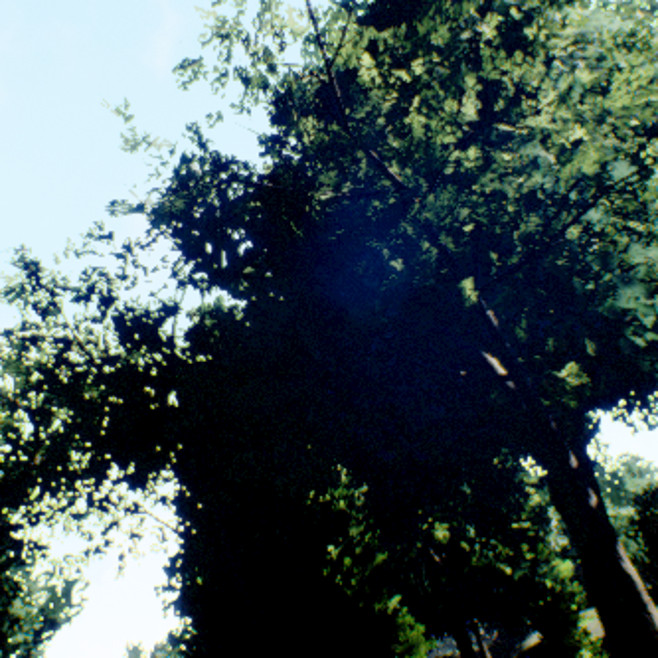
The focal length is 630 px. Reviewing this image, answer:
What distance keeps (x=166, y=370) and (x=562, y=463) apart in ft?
38.3

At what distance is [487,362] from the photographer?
17646 mm

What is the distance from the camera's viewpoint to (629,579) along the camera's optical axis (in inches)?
557

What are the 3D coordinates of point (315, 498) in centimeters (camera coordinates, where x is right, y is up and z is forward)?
(-88, -863, 3503)

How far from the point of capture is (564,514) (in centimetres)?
3013

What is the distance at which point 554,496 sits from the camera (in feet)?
100.0

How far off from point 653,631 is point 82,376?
1675cm

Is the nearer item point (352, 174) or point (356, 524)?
point (352, 174)

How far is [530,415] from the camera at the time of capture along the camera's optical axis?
53.2 ft

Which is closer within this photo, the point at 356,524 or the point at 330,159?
the point at 330,159

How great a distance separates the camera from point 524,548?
57731 millimetres

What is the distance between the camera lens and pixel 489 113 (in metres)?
21.9

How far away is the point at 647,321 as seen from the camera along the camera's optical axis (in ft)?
66.6

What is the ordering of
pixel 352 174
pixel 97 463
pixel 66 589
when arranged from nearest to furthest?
pixel 352 174 → pixel 97 463 → pixel 66 589

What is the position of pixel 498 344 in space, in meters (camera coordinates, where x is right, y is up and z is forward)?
(4.00, -0.25, 15.64)

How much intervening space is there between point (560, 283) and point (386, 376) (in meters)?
10.4

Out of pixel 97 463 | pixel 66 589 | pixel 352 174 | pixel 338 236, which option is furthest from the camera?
pixel 66 589

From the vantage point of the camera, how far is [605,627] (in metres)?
28.5

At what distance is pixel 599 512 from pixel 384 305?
8.42 meters

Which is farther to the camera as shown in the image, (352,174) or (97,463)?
(97,463)

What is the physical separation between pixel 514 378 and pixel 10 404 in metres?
16.7

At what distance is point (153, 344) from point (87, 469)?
26.2ft

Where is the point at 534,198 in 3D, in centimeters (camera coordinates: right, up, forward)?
(452, 298, 1412)
